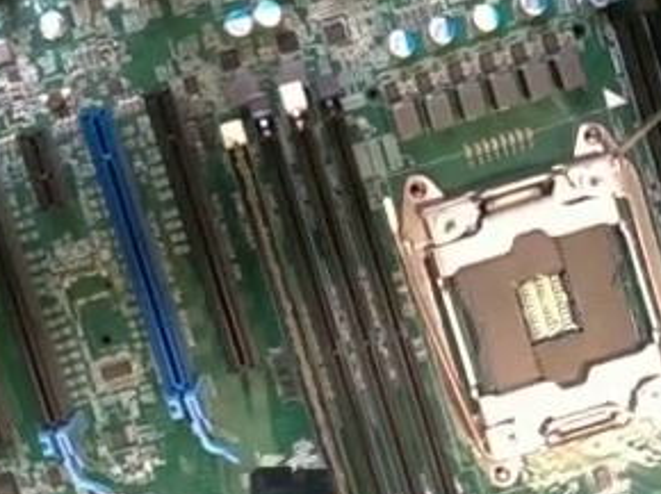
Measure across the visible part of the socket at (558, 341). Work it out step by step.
Real size ≈ 8.3 cm
Edge pixels: (511, 181), (587, 436)
Size in pixels = √((587 - 511)² + (436 - 181)²) = 266 px
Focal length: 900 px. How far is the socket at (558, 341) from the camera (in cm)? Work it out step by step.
Distance from the camera = focal length × real size / size in pixels = 900 × 8.3 / 266 = 28.1 cm
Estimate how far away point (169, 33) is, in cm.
27.8
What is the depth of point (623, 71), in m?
0.275
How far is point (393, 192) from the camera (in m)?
0.278
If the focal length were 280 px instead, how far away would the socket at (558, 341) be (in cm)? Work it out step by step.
Distance from the camera = focal length × real size / size in pixels = 280 × 8.3 / 266 = 8.7 cm
